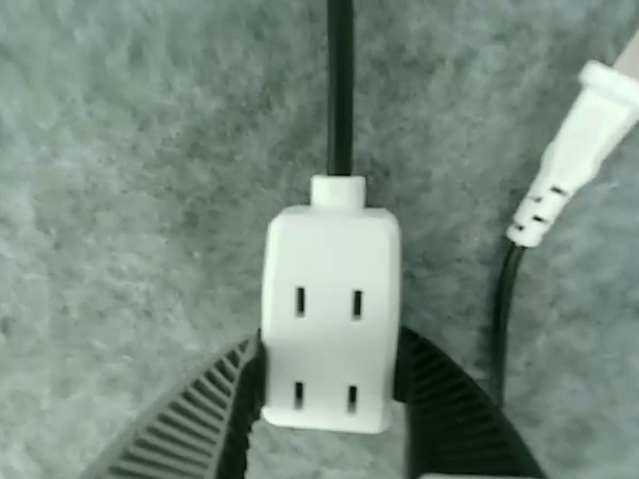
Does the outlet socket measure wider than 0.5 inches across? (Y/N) Y
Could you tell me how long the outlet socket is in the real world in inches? 2.2 inches
